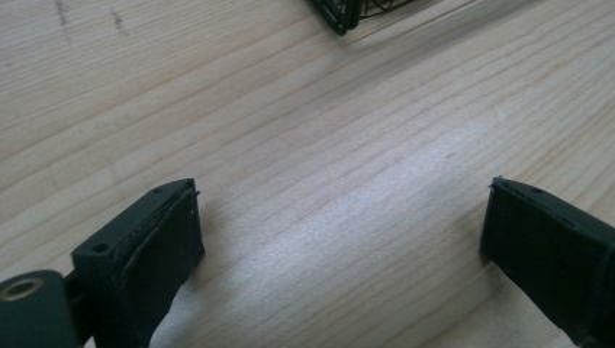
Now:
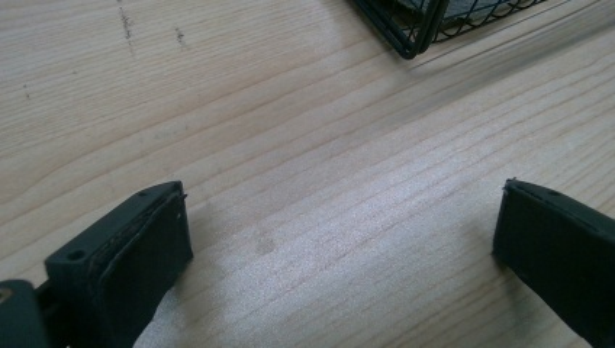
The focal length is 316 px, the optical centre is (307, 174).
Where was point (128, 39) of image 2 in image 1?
[63, 27]
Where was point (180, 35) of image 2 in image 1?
[118, 20]
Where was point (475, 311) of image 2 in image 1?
[401, 277]
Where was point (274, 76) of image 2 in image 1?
[214, 59]
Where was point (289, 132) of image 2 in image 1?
[228, 116]
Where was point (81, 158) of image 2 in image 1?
[21, 153]
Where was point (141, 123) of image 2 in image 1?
[81, 115]
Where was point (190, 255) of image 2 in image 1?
on the gripper
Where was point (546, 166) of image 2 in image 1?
[477, 136]
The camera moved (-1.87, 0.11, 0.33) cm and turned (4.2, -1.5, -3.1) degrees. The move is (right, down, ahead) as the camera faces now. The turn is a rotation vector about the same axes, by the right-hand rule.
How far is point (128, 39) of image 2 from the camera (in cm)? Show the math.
In image 1: (63, 27)
Lens distortion: small
Without the rotation = (63, 27) rotated by (-4.2, 1.5, 3.1) degrees = (91, 45)
Parallax in x = 91 - 128 = -37 px
Pixels from centre = 91 - 307 = -216 px
Depth = (focal length * move right - pixels from centre * move ahead) / parallax = (316 * (-1.87) - (-216) * 0.33) / (-37) = (-590.92 - (-71.28)) / (-37) = -519.64 / (-37) = 14.0 cm
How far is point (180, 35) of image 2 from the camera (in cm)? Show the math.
In image 1: (118, 20)
Lens distortion: small
Without the rotation = (118, 20) rotated by (-4.2, 1.5, 3.1) degrees = (143, 41)
Parallax in x = 143 - 180 = -37 px
Pixels from centre = 143 - 307 = -164 px
Depth = (focal length * move right - pixels from centre * move ahead) / parallax = (316 * (-1.87) - (-164) * 0.33) / (-37) = (-590.92 - (-54.12)) / (-37) = -536.8 / (-37) = 14.5 cm
